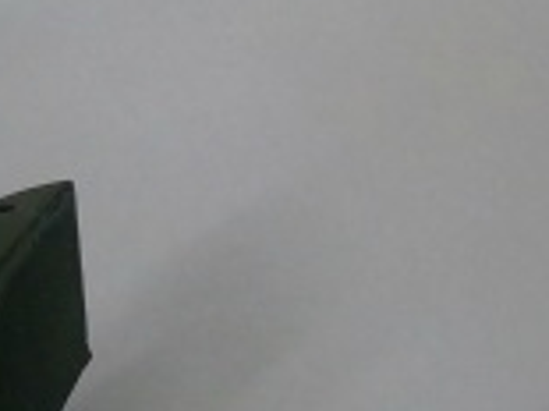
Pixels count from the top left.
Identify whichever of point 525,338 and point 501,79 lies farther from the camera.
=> Point 501,79
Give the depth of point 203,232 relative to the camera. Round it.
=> About 16 cm
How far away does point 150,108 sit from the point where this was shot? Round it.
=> About 18 cm
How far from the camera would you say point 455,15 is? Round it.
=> About 24 cm
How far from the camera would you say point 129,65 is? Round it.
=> About 18 cm
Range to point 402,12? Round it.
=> About 23 cm
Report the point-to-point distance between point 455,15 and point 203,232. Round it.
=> About 13 cm
